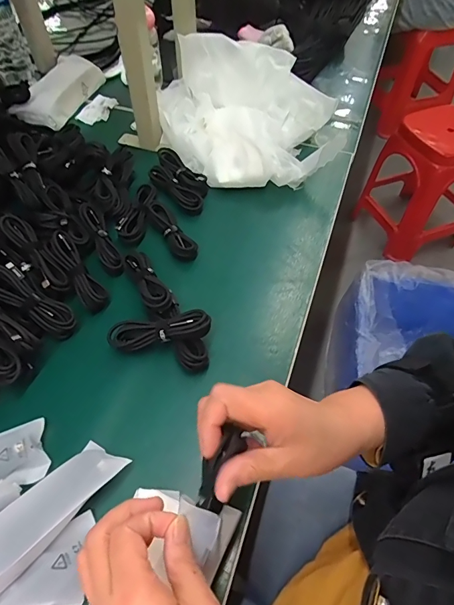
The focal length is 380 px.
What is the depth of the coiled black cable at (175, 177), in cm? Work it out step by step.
Edges: (151, 168), (201, 211)
Real size ≈ 10.0 cm
Size in pixels = sqrt((201 - 151)^2 + (211 - 168)^2) = 66 px
Depth = focal length * real size / size in pixels = 380 * 10.0 / 66 = 57.6 cm
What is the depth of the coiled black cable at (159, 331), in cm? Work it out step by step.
Edges: (108, 340), (211, 322)
Real size ≈ 11.6 cm
Size in pixels = sqrt((211 - 108)^2 + (340 - 322)^2) = 105 px
Depth = focal length * real size / size in pixels = 380 * 11.6 / 105 = 42.0 cm
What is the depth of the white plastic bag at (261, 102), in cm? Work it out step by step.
Edges: (157, 102), (337, 102)
Real size ≈ 28.8 cm
Size in pixels = 337 - 157 = 180 px
Depth = focal length * real size / size in pixels = 380 * 28.8 / 180 = 60.8 cm
